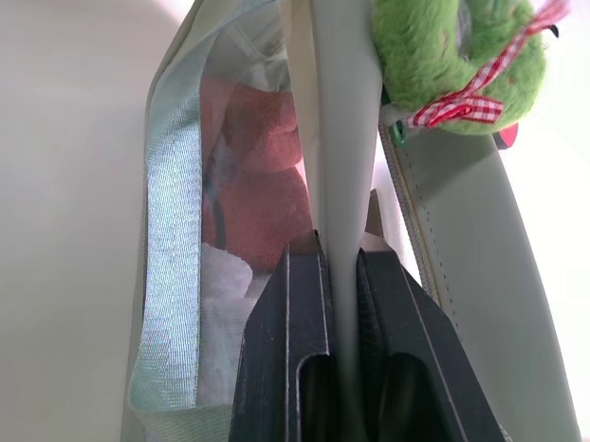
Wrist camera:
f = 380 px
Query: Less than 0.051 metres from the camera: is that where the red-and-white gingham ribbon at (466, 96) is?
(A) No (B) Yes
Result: A
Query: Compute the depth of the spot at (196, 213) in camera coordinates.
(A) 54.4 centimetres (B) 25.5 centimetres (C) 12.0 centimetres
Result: C
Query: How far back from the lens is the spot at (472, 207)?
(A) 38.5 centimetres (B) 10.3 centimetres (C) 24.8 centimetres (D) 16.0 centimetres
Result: B
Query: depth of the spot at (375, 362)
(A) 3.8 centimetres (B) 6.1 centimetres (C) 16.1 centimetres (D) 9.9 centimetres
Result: B
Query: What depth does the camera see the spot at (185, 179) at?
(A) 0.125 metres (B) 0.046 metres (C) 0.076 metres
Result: A
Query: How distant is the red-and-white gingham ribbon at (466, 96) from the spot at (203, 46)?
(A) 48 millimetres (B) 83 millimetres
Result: B
